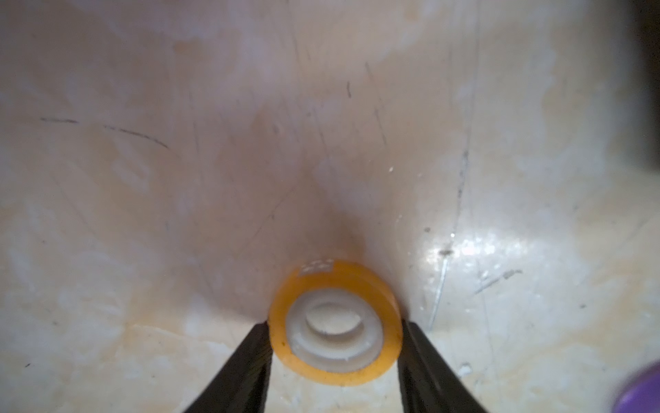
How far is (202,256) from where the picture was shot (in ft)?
0.310

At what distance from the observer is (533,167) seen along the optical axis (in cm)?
7.3

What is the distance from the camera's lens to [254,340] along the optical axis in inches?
3.21

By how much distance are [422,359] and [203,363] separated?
0.105 m

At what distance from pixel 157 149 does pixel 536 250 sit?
13.8 cm

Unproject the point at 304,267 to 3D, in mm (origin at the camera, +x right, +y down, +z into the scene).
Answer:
(-11, 24, 91)

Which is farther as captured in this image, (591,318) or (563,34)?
(591,318)

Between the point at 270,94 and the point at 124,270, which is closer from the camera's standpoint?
the point at 270,94

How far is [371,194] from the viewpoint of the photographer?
0.080m

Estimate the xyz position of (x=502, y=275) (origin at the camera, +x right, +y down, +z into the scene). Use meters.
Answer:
(0.064, 0.025, 0.085)

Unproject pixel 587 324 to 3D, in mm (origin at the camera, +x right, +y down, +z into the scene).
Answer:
(99, 43, 89)

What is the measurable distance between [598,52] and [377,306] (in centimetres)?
9.6

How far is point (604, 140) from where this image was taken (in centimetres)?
6.9

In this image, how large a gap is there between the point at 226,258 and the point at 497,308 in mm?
109

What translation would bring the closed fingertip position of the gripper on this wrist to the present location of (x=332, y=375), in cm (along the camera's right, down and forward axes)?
(0.1, 1.7, 0.1)

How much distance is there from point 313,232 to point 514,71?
7.7cm

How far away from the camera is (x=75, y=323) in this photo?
0.114 metres

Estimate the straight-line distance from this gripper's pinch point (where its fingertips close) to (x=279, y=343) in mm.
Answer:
22

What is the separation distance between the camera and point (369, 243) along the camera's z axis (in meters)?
0.086

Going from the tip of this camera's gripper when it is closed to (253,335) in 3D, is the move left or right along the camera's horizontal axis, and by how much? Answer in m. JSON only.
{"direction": "left", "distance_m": 0.029}

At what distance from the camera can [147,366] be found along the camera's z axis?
0.390ft

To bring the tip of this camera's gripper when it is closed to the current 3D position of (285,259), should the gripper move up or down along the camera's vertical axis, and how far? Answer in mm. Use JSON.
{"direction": "up", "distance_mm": 30}

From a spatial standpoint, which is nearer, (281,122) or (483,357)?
(281,122)

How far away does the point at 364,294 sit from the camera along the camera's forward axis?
0.087 meters
